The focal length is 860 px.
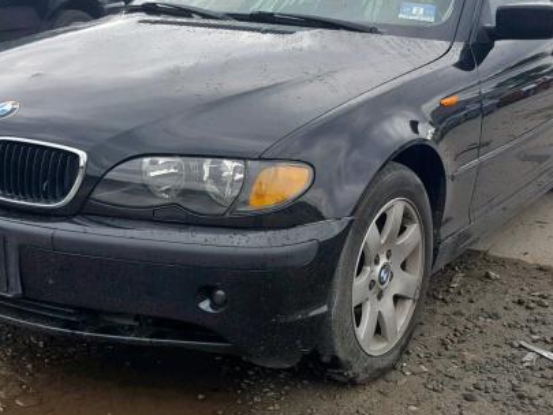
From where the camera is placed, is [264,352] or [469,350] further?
[469,350]

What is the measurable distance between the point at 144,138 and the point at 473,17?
1.55 m

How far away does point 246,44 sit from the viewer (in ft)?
9.87

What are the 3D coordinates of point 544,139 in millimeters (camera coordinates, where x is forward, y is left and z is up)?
(3926, -1215, 308)

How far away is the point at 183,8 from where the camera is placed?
3.64 metres

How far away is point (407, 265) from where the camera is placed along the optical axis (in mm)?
2928

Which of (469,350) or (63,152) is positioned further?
(469,350)

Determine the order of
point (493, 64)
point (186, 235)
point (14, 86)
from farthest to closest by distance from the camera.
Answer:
1. point (493, 64)
2. point (14, 86)
3. point (186, 235)

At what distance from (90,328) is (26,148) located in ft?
1.78

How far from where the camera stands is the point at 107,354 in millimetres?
2921

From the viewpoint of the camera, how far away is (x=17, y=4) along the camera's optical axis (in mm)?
7287

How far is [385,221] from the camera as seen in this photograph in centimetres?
271

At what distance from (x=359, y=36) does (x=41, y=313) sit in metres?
1.51

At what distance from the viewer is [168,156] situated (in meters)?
2.34

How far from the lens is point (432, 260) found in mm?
3031

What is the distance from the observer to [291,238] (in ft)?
7.60

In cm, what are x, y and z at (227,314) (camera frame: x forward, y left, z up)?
(232, 13, -29)

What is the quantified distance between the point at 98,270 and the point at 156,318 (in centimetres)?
22

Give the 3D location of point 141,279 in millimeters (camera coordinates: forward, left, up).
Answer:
(2287, 358, -189)

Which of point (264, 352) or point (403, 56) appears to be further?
point (403, 56)

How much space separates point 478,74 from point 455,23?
22 centimetres

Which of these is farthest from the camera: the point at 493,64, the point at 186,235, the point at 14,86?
the point at 493,64

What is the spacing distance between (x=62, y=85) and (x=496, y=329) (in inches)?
71.8
